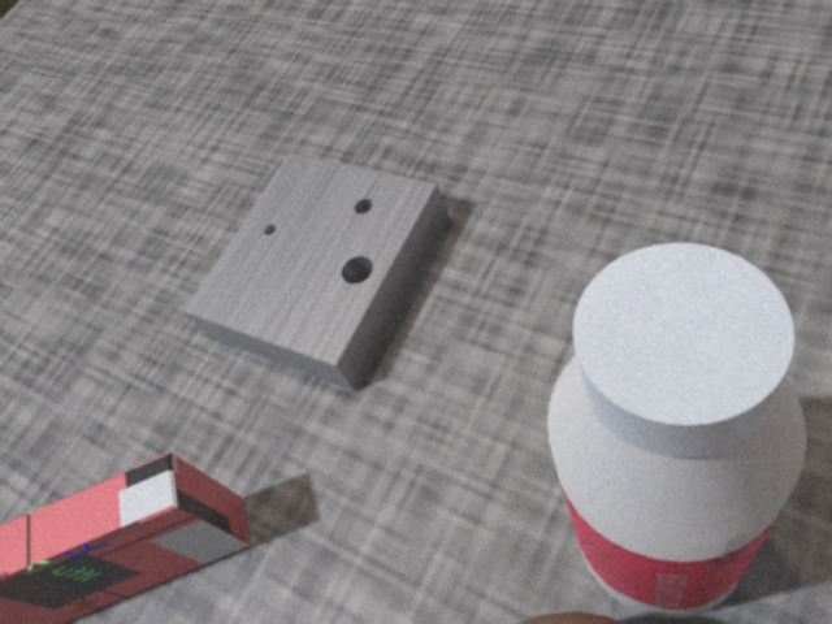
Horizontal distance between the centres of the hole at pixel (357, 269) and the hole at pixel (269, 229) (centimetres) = 4.4
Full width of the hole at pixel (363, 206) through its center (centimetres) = 0.7
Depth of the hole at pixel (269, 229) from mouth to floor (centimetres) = 0.4
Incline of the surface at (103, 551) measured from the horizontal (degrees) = 90
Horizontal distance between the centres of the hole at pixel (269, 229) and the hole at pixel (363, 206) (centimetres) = 3.8
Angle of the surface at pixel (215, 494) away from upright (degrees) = 0
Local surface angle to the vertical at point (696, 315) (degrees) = 90
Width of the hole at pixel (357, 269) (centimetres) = 1.2
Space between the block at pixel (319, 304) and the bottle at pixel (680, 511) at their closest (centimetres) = 8.5
